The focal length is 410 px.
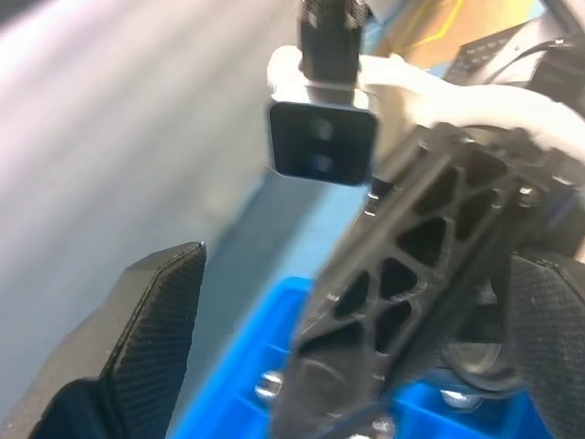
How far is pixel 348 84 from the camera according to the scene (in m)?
0.15

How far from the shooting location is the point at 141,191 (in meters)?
0.62

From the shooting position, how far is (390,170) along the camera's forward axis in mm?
135

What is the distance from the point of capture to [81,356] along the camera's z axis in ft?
0.21

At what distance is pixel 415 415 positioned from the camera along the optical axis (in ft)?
0.85

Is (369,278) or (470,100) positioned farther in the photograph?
(470,100)

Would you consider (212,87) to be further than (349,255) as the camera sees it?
Yes

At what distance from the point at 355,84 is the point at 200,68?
0.61 meters

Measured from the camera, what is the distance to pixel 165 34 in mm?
657

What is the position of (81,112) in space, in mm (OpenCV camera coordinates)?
(-291, -149, 566)

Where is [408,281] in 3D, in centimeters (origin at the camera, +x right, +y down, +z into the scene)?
(2.6, 1.4, 9.2)

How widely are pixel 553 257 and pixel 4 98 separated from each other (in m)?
0.61

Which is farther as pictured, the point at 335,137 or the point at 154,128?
the point at 154,128

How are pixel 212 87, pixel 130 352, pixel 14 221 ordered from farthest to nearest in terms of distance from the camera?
pixel 212 87 > pixel 14 221 > pixel 130 352

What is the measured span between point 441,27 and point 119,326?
0.83 metres

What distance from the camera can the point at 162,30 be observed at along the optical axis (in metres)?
0.65

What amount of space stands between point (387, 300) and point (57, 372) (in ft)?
0.21

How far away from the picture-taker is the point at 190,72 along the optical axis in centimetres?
68.7

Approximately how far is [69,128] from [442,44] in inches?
23.79

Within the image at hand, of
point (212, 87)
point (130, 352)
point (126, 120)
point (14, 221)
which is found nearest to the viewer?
point (130, 352)

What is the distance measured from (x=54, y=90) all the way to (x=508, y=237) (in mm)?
606

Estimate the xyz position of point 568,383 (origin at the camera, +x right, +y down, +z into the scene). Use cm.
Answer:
(5.0, 3.0, 7.2)

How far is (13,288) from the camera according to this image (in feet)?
1.65
